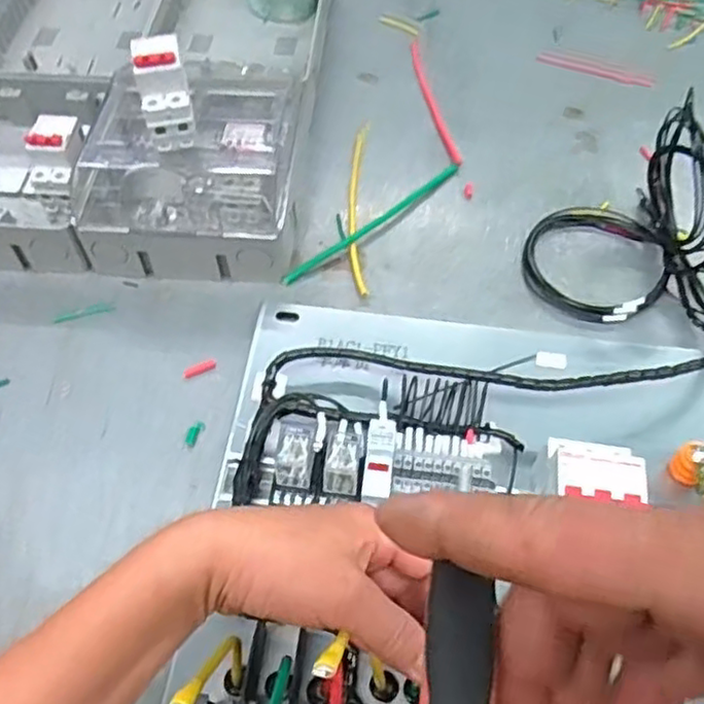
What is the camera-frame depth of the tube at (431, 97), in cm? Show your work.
Edges: (410, 43), (457, 166)
Real span across the line of sight ≈ 14.3 cm
Apparent span = √((457 - 410)² + (166 - 43)²) = 132 px
Focal length ≈ 700 px
Depth = focal length · real span / apparent span = 700 · 14.3 / 132 = 75.8 cm
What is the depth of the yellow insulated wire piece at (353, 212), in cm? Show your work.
Edges: (361, 127), (362, 298)
Real span across the line of sight ≈ 16.4 cm
Apparent span = √((362 - 361)² + (298 - 127)²) = 171 px
Depth = focal length · real span / apparent span = 700 · 16.4 / 171 = 67.1 cm
